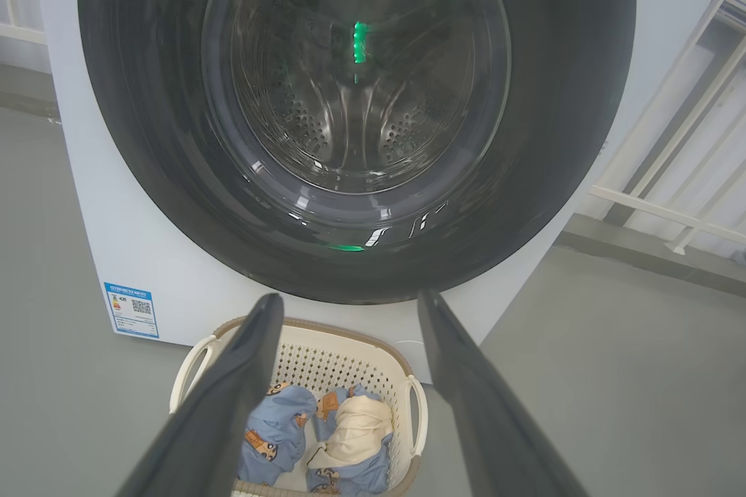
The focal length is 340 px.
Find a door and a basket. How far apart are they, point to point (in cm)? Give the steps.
Door: pixel (194, 206), depth ≈ 36.7 cm
Basket: pixel (305, 334), depth ≈ 51.2 cm
Gap in the image plane ≈ 20.1 cm
Depth gap = 51.2 − 36.7 = 14.5 cm
Straight-line distance = √(gap in the image plane² + depth gap²) = √(20.1² + 14.5²) = 24.8 cm
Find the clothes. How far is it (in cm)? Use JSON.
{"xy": [278, 431], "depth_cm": 41.3}
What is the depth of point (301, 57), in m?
0.34
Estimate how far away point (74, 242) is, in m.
0.68
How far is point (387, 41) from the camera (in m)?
0.33
